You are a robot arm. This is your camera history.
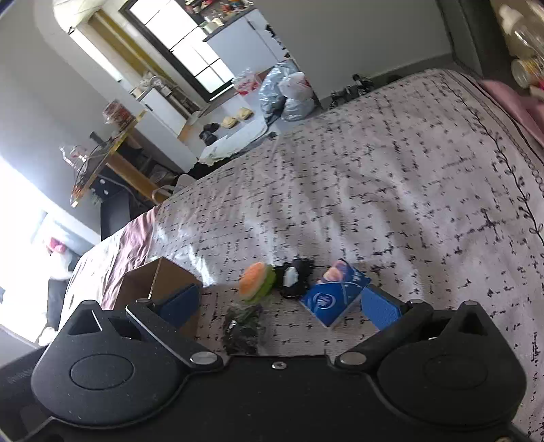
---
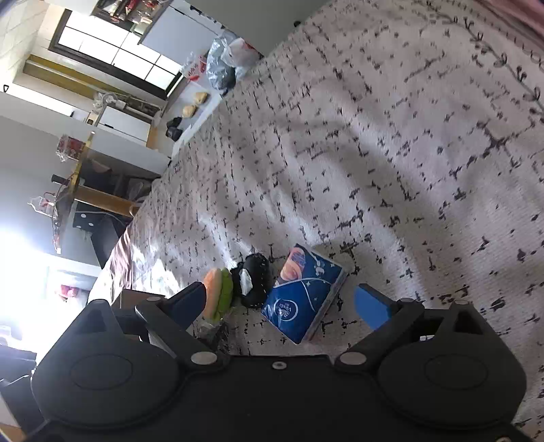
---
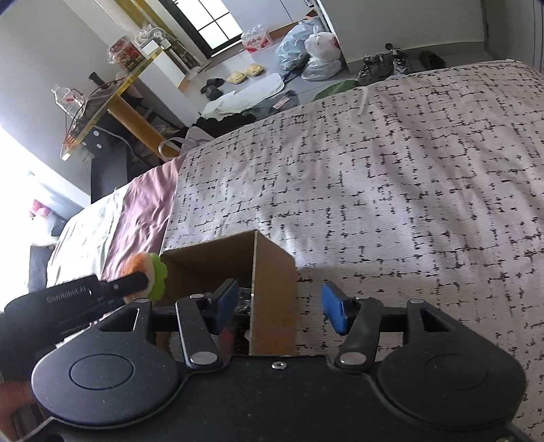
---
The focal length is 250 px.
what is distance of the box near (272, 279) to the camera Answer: Approx. 24.0 cm
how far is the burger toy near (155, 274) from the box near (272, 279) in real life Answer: Approx. 11.3 cm
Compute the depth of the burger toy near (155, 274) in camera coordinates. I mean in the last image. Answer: Approx. 21.6 cm
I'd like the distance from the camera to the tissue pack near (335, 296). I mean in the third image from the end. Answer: Approx. 25.9 cm
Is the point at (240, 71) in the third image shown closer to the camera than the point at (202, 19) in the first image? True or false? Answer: True
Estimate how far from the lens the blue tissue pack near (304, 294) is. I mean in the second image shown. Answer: Approx. 18.9 cm
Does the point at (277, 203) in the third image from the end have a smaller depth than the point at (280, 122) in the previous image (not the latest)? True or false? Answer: False
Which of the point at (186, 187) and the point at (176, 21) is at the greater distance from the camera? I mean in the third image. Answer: The point at (176, 21)
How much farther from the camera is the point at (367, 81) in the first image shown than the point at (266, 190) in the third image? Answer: 72.0 cm
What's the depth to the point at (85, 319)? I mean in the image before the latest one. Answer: Approx. 6.5 cm
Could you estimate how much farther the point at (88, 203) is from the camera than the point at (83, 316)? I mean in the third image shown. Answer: Approx. 122.7 cm
